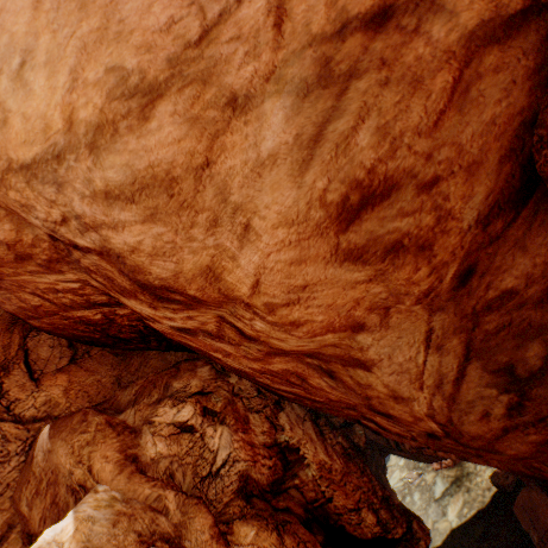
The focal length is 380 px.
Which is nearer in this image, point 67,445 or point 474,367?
point 474,367

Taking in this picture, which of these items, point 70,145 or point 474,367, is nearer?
point 70,145

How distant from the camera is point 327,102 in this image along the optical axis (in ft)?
20.7

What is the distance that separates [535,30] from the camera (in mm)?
6366

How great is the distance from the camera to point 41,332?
16.5m

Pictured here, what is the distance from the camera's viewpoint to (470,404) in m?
8.48

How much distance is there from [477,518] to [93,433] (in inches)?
1102

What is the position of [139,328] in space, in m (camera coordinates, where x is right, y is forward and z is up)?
(-5.30, 14.36, -2.14)

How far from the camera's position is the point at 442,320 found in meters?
7.91

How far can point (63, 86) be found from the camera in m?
6.10

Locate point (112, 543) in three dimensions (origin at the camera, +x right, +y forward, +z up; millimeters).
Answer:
(-3842, 8532, -6380)

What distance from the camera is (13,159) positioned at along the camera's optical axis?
6764mm

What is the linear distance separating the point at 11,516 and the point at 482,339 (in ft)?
48.8

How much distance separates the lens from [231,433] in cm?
1212

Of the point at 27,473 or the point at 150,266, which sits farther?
the point at 27,473

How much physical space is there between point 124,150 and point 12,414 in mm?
13260

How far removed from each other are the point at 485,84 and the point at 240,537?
1120cm

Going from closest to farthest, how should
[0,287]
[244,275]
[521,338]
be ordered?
[244,275]
[521,338]
[0,287]

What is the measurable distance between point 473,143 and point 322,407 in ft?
30.6

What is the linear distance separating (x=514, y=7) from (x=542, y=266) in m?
4.27

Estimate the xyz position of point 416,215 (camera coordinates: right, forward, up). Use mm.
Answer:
(2417, 6903, 1003)

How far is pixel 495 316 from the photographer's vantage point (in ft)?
25.3

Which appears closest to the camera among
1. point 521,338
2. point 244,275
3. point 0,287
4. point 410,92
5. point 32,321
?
point 410,92
